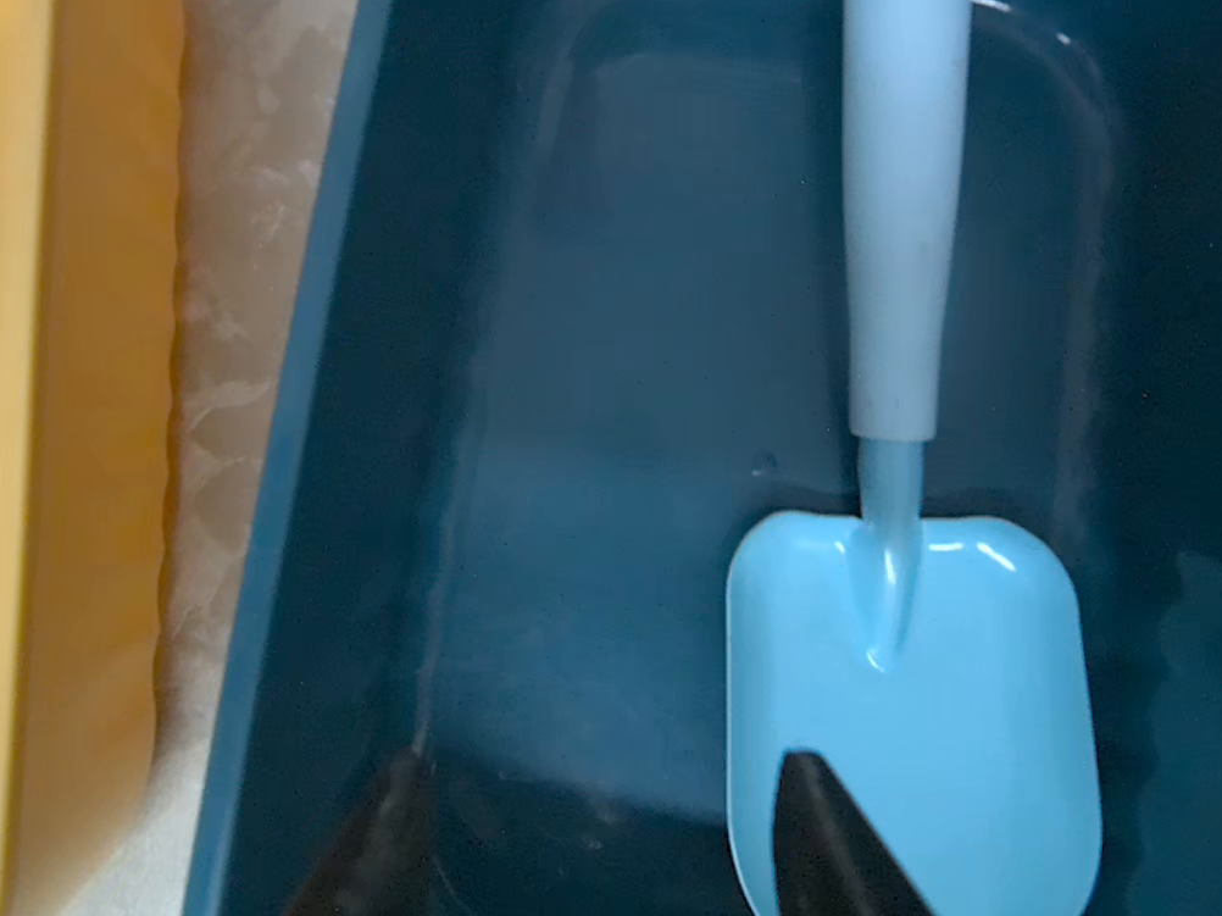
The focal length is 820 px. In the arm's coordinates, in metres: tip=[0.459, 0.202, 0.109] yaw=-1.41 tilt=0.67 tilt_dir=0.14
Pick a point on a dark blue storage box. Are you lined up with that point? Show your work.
Dark blue storage box: at (433, 135)
Where the gripper would land if lowered straight down: (601, 691)
Error right in the picture ≈ -0.032 m
Error up in the picture ≈ 0.097 m
Picture right, in the arm's axes = (cos(yaw), sin(yaw)) = (cos(-1.41), sin(-1.41)) = (0.160, -0.987)
Picture up, in the arm's axes = (-sin(yaw), cos(yaw)) = (0.987, 0.160)
Move = error right × picture right + error up × picture up = -0.032 × (0.160, -0.987) + 0.097 × (0.987, 0.160) = (0.091, 0.047) m
Target = tip + move = (0.459, 0.202) + (0.091, 0.047) = (0.550, 0.249) m
Length of the move = √(0.091² + 0.047²) = 0.102 m
Lined up (within 0.02 m)? 0.102 ≥ 0.02, so no
